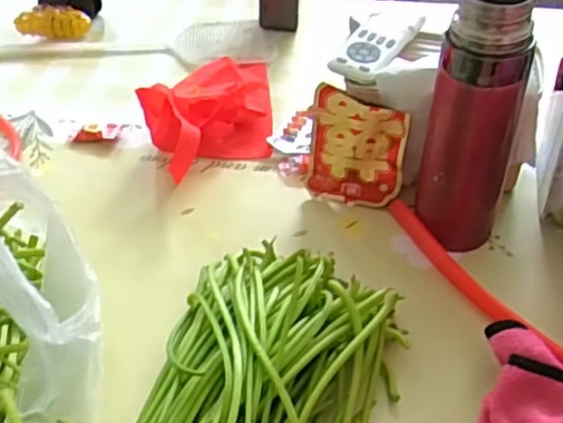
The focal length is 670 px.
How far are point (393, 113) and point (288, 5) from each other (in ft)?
1.07

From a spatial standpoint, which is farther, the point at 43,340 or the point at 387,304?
the point at 387,304

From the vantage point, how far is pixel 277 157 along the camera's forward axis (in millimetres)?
669

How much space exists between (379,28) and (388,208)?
0.549ft

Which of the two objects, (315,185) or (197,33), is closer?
(315,185)

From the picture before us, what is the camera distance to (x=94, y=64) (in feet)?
2.67

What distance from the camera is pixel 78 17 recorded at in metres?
0.84

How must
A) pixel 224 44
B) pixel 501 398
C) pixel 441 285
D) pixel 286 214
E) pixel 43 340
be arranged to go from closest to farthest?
pixel 43 340 → pixel 501 398 → pixel 441 285 → pixel 286 214 → pixel 224 44

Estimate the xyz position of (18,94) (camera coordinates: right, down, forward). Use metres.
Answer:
(-0.295, -0.131, 0.765)

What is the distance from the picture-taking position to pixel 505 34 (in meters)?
0.45

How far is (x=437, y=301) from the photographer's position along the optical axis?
51.2 centimetres

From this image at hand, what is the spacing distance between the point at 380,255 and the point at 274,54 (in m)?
0.35

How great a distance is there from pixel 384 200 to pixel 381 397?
0.641 feet

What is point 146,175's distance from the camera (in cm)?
65.3

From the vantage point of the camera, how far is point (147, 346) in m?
0.52

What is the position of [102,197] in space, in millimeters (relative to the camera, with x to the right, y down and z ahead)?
(-165, -13, 627)

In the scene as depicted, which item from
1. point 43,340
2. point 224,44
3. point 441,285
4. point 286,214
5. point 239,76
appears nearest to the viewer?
point 43,340

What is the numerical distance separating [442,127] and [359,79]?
10.2 centimetres

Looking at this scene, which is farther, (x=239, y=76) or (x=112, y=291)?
(x=239, y=76)

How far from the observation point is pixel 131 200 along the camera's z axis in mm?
625

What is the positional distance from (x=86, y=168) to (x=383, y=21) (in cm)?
31.9

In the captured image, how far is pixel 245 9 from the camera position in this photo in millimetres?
890

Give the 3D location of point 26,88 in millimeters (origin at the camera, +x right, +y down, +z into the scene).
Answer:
(-290, -140, 777)
